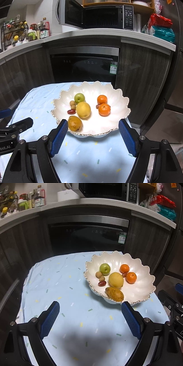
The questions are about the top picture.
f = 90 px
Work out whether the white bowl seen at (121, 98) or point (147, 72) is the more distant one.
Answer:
point (147, 72)
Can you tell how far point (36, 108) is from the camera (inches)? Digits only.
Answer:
14.3
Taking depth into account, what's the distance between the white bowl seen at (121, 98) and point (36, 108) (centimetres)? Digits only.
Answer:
39.7
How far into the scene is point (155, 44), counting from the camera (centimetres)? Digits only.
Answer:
31.8
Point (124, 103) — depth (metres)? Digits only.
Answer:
0.310
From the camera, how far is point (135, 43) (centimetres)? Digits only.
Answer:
38.8
